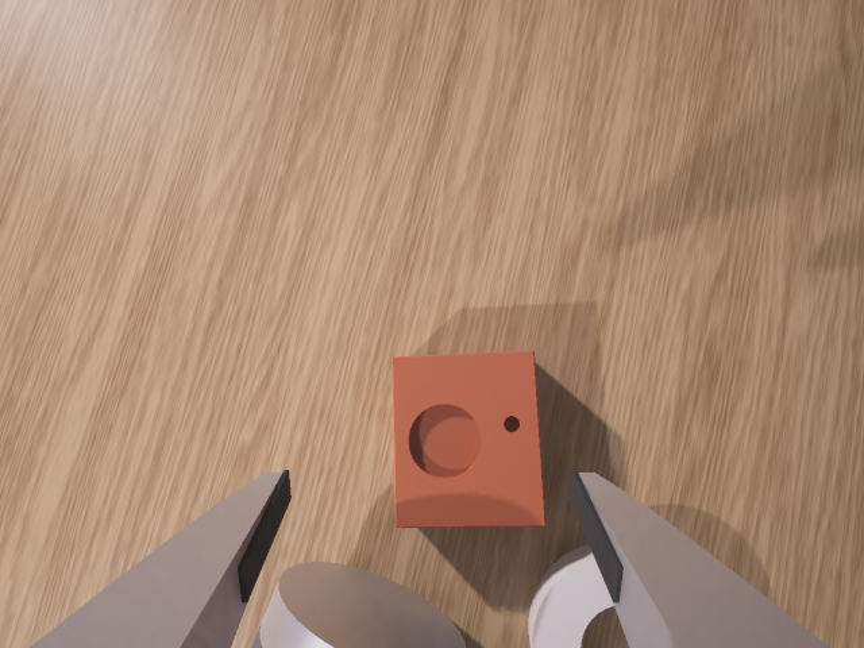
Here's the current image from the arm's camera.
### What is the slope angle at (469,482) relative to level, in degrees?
1

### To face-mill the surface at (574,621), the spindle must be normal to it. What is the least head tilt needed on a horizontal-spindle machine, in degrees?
90

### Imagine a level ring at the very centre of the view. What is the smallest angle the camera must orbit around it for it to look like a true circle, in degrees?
12

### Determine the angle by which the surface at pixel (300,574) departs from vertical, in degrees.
0

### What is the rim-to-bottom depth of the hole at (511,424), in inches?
0.2

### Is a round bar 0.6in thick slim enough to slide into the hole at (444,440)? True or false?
true

